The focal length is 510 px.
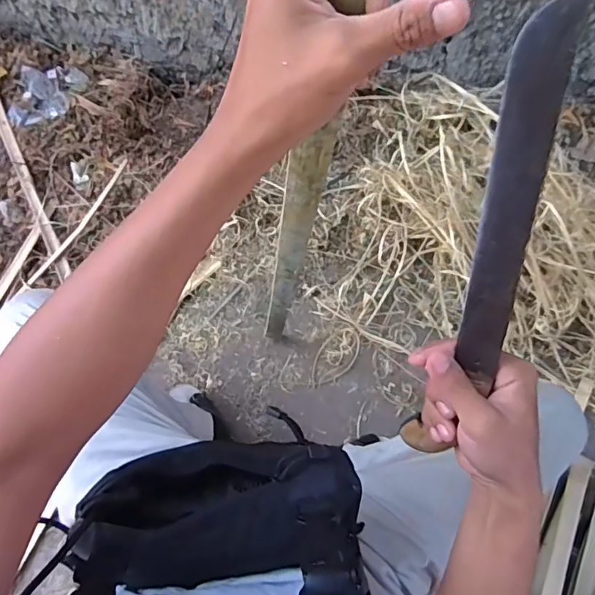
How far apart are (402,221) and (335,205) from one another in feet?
0.457

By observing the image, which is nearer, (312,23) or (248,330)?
(312,23)

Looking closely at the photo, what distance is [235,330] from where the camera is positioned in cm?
101.1

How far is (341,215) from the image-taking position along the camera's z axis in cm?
102.7

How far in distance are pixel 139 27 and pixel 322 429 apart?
91.7 cm

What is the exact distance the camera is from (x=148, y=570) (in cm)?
39.6

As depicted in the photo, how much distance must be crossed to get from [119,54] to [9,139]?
0.308 metres

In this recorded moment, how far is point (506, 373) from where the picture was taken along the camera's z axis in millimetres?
361

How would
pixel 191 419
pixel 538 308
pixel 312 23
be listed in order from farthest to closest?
pixel 538 308
pixel 191 419
pixel 312 23

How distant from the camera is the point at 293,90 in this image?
25.3 centimetres

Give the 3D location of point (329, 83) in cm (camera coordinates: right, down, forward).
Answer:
(1.5, -10.4, 25.0)

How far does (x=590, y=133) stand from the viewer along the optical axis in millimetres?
1085

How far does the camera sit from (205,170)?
27.6 cm

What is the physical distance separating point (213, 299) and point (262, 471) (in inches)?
25.50

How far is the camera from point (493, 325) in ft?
1.112

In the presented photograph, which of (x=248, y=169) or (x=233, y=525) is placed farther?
(x=233, y=525)

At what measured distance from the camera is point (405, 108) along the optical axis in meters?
0.997

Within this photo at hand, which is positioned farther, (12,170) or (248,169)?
(12,170)

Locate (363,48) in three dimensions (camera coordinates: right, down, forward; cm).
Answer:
(3.1, -11.7, 24.0)

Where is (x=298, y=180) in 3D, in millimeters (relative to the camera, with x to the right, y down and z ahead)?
(1, -96, 418)

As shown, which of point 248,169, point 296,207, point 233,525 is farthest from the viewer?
point 296,207

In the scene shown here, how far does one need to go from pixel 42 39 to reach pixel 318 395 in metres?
0.994

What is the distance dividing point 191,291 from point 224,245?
0.115 m
